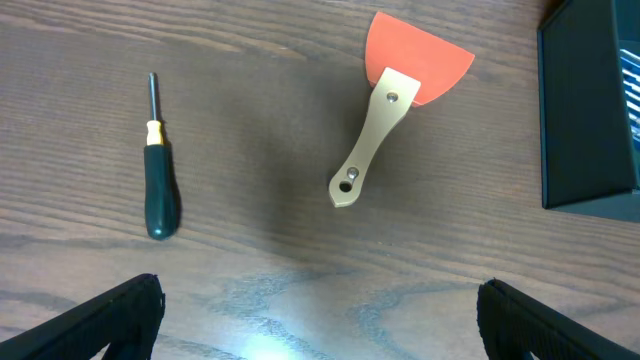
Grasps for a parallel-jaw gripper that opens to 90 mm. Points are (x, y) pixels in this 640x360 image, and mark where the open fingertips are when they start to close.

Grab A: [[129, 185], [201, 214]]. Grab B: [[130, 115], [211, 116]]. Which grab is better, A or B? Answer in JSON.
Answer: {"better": "A", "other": "slips"}

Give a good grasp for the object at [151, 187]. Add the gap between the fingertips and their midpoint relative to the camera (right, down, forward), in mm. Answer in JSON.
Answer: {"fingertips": [[137, 183], [186, 175]], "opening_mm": 41, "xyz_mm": [-132, -1, 267]}

